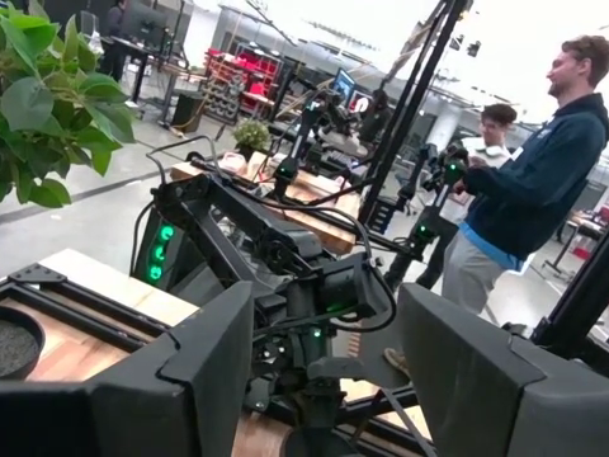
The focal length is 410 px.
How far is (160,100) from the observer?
4.900 m

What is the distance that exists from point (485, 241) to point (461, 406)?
1.703m

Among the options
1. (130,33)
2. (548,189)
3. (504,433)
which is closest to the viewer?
(504,433)

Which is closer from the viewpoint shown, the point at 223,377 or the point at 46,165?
the point at 223,377

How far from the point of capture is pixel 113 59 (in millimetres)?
4589

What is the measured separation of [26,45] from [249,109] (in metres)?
4.663

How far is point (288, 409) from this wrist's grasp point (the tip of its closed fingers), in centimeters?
54.9

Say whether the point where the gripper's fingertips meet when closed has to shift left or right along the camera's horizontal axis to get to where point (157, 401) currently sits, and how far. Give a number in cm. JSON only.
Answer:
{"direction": "left", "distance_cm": 2.5}

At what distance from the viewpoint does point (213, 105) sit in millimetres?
4819

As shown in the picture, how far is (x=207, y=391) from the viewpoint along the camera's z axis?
63 mm

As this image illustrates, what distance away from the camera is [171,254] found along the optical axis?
2.004 m

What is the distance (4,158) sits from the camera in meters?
0.285

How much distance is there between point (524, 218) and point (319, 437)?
1.344m

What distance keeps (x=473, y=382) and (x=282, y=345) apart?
426 millimetres

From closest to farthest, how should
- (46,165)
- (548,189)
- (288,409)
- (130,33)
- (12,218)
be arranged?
1. (46,165)
2. (288,409)
3. (548,189)
4. (12,218)
5. (130,33)

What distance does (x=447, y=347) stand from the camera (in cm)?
7.8

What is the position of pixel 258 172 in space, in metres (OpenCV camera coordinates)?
(-0.225, -0.273, 1.993)

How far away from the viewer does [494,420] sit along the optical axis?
65 millimetres

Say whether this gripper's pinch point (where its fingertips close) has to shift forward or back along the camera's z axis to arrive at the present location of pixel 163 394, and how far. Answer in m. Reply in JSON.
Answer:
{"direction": "back", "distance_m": 0.057}

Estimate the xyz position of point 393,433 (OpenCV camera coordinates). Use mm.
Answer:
(140, 321, 640)

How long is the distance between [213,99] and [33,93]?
15.908 feet

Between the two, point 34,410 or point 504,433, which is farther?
point 504,433

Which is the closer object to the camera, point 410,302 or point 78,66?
point 410,302

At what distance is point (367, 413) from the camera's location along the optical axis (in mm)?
570

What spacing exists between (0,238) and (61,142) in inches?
96.51

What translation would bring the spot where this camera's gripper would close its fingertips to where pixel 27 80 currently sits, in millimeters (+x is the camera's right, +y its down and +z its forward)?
(-183, -113, 144)

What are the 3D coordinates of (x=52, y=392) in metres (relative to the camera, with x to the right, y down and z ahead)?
(-0.021, 0.013, 0.033)
